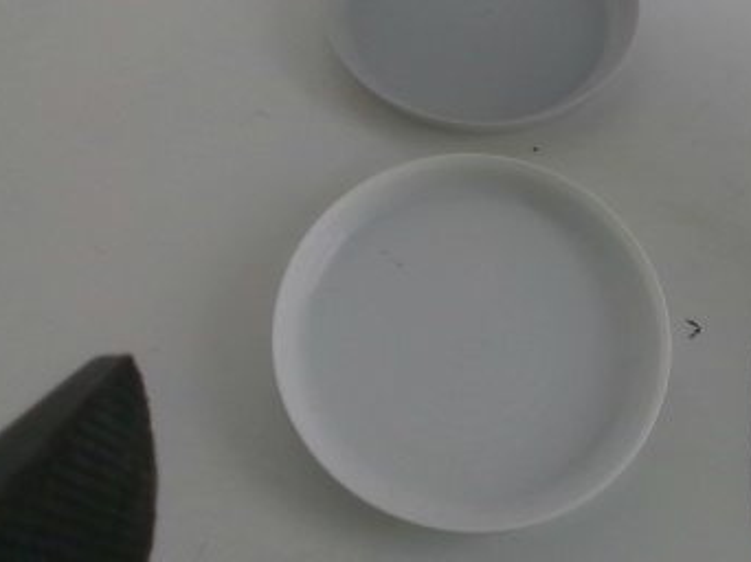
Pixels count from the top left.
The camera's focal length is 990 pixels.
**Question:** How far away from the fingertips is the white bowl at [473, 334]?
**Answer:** 37.5 centimetres

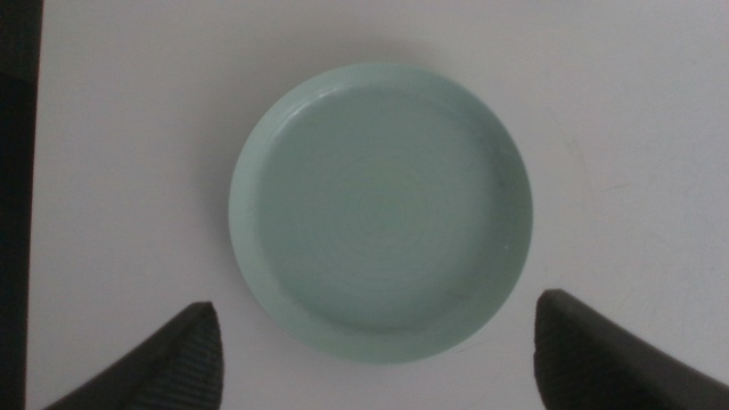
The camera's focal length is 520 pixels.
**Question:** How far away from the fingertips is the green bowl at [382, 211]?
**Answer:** 21.8 centimetres

